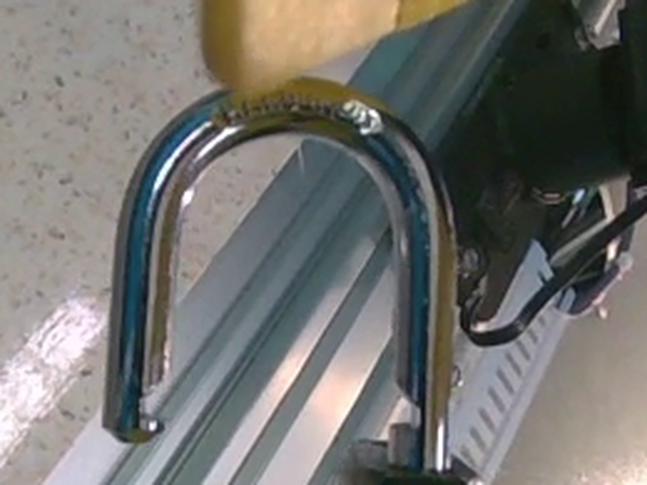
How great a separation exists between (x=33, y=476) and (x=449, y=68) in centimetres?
26.8

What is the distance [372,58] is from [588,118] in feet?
0.319

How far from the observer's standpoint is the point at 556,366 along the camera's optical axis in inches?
19.03

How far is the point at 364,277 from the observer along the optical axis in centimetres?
39.2

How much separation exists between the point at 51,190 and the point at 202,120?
0.228 meters

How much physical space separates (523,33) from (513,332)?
155 mm

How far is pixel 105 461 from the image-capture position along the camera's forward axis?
11.82 inches

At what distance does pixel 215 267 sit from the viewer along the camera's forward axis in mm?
340

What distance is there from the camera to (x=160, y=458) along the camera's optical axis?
1.029ft

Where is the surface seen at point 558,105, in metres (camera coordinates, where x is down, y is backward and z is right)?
(-0.061, -0.427, 0.105)

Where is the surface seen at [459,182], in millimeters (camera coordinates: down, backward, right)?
(-27, -435, 62)

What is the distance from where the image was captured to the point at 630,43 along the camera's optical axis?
1.290ft

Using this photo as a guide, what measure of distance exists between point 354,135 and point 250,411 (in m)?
0.268

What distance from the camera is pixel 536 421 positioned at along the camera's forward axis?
1.531 ft

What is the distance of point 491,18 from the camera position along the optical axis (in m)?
0.483

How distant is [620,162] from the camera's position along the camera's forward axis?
416 mm

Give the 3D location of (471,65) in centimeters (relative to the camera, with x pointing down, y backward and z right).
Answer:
(-8.4, -46.0, 7.1)

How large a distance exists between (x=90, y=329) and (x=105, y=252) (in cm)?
2.5
